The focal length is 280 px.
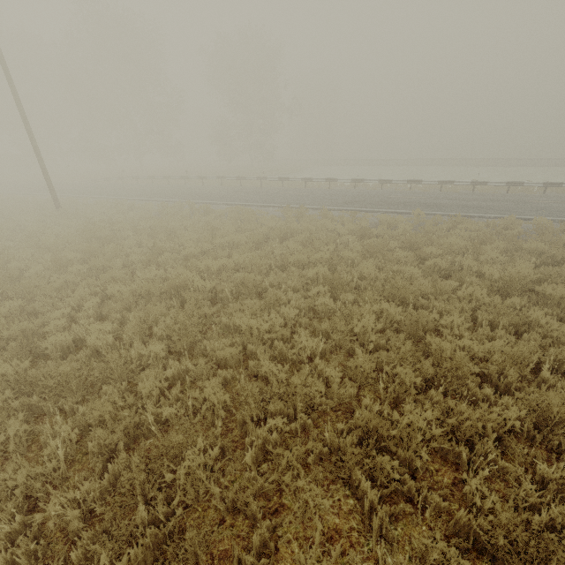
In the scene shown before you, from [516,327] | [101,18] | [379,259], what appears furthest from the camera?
[101,18]

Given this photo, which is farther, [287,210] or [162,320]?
[287,210]

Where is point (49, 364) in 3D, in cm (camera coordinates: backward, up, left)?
(-494, -143, 407)

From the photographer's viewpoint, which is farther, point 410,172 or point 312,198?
point 410,172

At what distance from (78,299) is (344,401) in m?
6.76

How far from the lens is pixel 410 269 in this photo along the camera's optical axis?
788cm

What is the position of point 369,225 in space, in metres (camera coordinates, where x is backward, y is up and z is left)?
(-12.99, 2.62, -4.00)

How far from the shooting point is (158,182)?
30656 mm

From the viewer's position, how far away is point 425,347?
17.1 ft

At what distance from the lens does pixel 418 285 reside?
22.9 feet

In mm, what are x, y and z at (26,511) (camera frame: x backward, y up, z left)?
(-3174, -2574, 2881)

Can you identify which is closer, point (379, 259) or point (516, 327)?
point (516, 327)

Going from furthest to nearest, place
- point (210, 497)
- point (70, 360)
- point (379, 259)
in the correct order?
1. point (379, 259)
2. point (70, 360)
3. point (210, 497)

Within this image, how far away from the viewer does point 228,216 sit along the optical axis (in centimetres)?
1473

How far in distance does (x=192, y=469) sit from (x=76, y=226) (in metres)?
14.7

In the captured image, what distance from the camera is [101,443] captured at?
11.6ft

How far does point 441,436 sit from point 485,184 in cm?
2103

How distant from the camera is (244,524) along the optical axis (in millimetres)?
3018

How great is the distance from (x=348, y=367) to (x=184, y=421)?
9.29 ft
